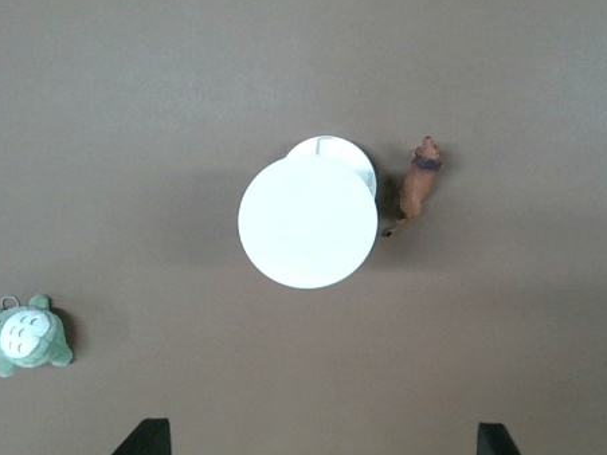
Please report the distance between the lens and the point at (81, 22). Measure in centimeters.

66.1 centimeters or so.

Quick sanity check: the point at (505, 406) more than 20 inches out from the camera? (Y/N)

Y

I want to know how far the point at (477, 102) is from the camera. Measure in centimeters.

Close to 61.0 centimeters.

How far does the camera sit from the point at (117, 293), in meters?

Close to 0.708 meters.

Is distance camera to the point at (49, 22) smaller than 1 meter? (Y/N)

Y

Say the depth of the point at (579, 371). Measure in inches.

25.1 inches from the camera.

